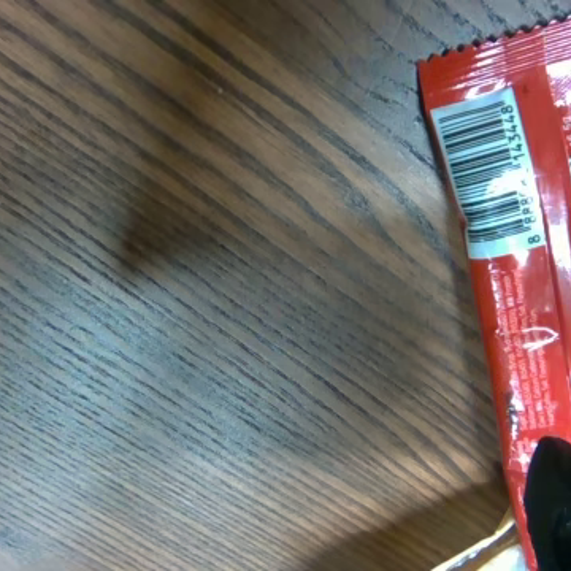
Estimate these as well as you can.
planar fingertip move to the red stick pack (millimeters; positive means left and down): [-55, -63]
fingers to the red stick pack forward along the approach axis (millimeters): 39
